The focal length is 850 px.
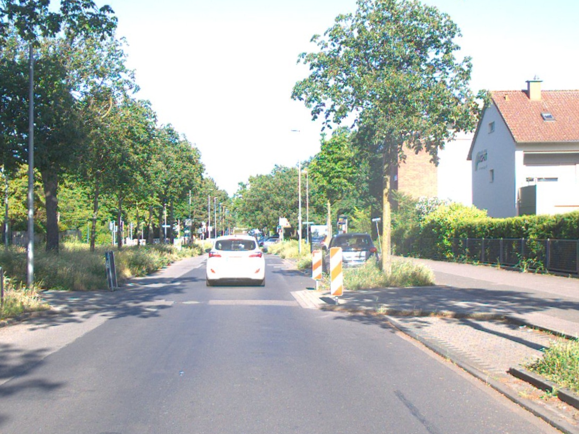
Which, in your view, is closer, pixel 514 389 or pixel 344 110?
pixel 514 389

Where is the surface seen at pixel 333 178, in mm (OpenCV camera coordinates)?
(2113, -1758, 41020)

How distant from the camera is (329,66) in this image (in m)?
25.8

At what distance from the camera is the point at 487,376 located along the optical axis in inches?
377

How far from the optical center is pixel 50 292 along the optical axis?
70.8 ft

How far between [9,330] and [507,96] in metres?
40.2

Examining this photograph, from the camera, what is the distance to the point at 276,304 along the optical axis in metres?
18.7

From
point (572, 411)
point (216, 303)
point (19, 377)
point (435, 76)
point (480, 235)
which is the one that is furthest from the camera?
point (480, 235)

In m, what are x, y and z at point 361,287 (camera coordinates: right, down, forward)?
(1.96, 1.83, 23.14)

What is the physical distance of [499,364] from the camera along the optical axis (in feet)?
33.8

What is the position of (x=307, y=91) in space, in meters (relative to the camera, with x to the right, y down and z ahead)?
(0.52, -3.54, 25.20)

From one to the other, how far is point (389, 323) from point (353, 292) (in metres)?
6.17

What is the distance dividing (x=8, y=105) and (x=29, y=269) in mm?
4896

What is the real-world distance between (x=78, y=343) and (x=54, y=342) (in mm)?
493

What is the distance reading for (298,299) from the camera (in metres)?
20.2

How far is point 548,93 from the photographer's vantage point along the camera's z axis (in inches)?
1963

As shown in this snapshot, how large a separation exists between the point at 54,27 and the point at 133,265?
17774 millimetres

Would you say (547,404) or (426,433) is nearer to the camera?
(426,433)

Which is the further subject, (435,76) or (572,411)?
(435,76)

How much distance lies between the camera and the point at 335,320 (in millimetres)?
15488

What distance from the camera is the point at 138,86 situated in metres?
33.8

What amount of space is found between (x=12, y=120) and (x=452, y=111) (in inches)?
483

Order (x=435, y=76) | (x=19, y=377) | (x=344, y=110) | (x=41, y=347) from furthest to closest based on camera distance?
(x=435, y=76) → (x=344, y=110) → (x=41, y=347) → (x=19, y=377)
